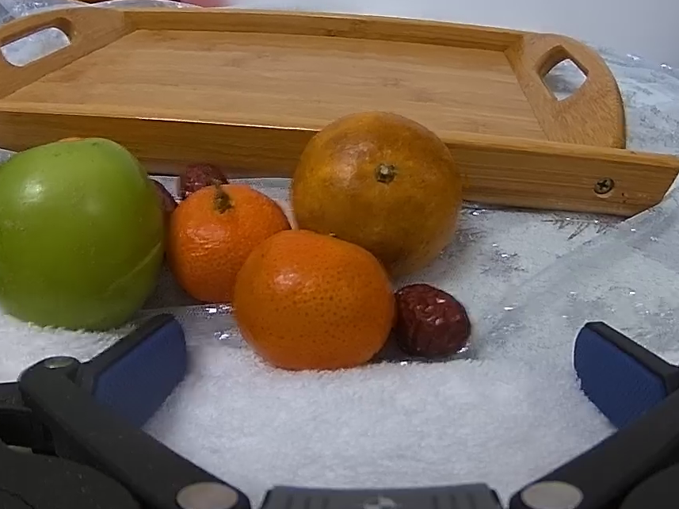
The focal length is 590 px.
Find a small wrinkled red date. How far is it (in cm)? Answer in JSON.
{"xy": [430, 326], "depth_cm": 15.2}
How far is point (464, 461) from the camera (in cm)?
11.3
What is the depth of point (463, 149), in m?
0.217
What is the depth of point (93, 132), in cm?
22.6
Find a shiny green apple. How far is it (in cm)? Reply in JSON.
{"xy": [70, 229], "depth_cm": 13.5}
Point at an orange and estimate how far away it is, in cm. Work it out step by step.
Position in the image: (311, 297)
Opposite edges: (234, 287), (393, 319)
Size in the image = sqrt((393 - 234)^2 + (319 - 287)^2) = 162 px
Physical size ≈ 4.1 cm
Distance from the camera = focal length * physical size / size in the image = 590 * 4.1 / 162 = 14.9 cm
